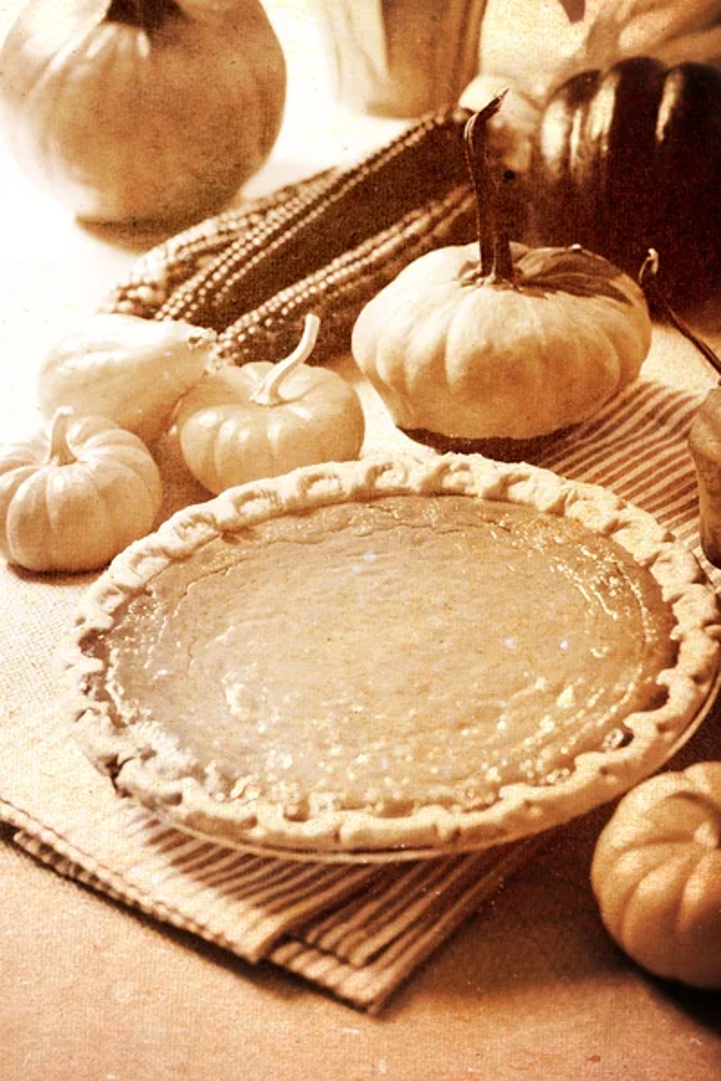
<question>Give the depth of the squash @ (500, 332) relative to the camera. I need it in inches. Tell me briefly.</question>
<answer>Around 32.7 inches.</answer>
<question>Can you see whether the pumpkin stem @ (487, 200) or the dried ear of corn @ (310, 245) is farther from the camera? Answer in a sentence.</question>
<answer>The dried ear of corn lies farther out.</answer>
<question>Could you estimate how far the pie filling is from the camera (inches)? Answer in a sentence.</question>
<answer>I'd say 27.4 inches.</answer>
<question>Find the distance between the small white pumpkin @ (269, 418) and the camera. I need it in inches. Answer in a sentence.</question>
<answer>The small white pumpkin @ (269, 418) sits about 33.1 inches away.</answer>
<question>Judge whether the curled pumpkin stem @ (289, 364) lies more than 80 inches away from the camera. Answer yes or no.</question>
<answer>No</answer>
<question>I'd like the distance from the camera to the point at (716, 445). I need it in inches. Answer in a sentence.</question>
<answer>The point at (716, 445) sits about 29.0 inches away.</answer>
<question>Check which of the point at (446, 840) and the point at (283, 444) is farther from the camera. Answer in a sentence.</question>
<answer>The point at (283, 444) is further away.</answer>
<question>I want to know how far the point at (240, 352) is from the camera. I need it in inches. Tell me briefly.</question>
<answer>Looks like 35.9 inches.</answer>
